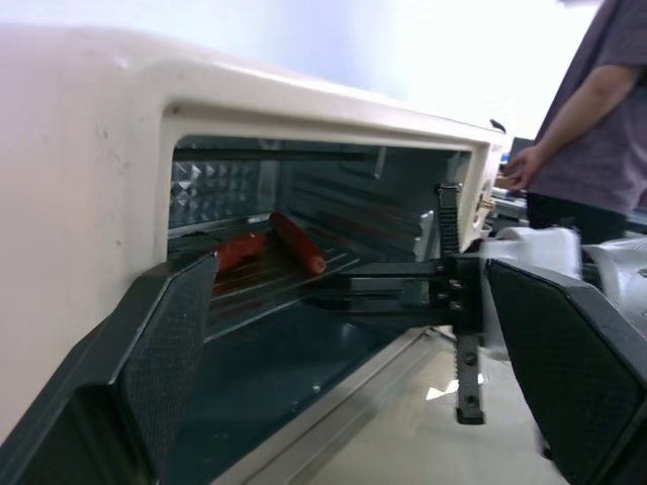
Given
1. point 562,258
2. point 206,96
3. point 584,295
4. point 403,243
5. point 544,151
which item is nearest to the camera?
point 584,295

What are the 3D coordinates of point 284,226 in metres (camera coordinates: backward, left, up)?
(-0.415, 0.040, 0.018)

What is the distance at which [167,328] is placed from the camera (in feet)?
0.22

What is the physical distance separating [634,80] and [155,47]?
1.16 meters

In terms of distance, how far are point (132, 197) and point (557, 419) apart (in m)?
0.10

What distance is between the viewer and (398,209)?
40.2 centimetres

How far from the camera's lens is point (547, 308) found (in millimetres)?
78

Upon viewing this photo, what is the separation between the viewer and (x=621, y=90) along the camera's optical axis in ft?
3.01

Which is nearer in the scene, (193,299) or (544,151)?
(193,299)

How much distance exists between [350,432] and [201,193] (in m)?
0.27

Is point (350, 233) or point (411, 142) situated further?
point (350, 233)

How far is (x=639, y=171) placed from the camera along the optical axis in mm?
940

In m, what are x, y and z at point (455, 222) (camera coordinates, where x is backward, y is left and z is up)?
(-0.234, -0.078, 0.012)

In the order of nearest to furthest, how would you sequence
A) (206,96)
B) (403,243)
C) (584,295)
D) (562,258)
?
1. (584,295)
2. (206,96)
3. (562,258)
4. (403,243)

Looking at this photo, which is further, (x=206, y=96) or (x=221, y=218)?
(x=221, y=218)

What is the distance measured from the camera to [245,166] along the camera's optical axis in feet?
1.43

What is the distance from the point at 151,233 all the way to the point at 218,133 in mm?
35

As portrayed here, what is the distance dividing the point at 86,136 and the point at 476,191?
1.024 ft

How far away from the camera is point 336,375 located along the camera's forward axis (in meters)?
0.28

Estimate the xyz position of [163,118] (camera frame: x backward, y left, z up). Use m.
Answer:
(-0.098, 0.040, 0.031)

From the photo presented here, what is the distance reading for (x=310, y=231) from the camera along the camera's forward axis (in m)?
0.46

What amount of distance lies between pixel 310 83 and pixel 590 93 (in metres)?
1.07

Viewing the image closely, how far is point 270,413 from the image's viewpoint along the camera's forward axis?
23.8 cm
